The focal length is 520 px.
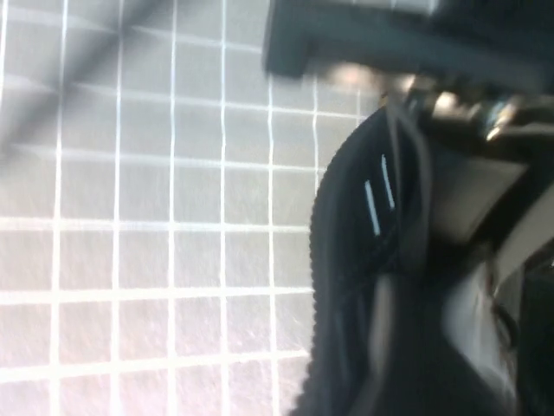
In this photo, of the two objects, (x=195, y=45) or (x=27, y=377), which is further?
(x=195, y=45)

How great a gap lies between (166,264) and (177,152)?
0.085 meters

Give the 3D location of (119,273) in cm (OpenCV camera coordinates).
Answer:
(-10.7, 4.2, 37.0)

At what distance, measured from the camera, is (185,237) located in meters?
0.388

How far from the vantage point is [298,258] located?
0.413 metres

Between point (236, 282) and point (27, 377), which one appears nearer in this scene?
point (27, 377)

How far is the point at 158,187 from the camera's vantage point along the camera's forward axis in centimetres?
38.6

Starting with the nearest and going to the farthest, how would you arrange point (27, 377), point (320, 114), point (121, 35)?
1. point (27, 377)
2. point (121, 35)
3. point (320, 114)

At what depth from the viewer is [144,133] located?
38.7 cm

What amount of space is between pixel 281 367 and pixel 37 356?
0.171 m

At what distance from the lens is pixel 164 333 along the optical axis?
37.4cm

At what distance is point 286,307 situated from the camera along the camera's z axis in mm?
405

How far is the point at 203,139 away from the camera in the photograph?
401mm

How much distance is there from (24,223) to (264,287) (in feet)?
0.576

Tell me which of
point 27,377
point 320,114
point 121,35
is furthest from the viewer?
point 320,114

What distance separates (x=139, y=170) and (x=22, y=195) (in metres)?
0.079

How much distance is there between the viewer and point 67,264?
0.361m

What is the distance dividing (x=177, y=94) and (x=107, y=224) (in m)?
0.112

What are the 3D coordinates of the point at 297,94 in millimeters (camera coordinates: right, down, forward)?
(23, -98, 429)

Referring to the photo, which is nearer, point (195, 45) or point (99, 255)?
point (99, 255)

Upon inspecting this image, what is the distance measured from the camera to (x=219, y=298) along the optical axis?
0.390m

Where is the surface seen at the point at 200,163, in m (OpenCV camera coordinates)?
(-0.053, -0.039, 0.398)

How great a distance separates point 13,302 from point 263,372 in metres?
0.181
